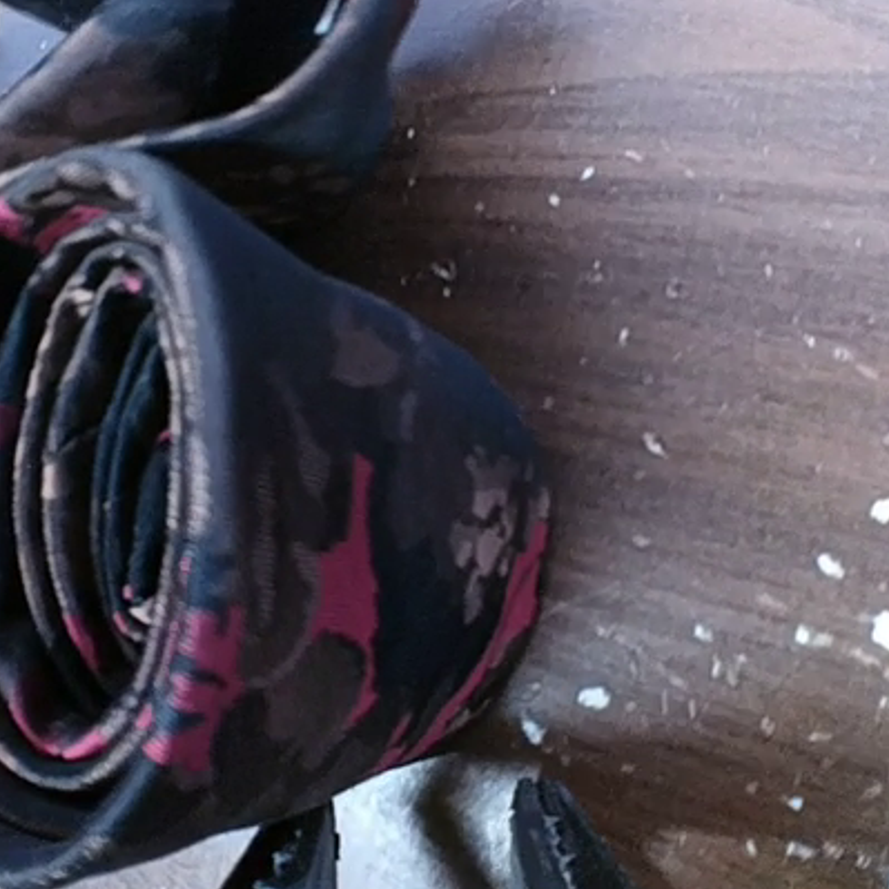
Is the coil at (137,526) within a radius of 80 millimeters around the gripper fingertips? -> yep
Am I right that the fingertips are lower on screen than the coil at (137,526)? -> yep
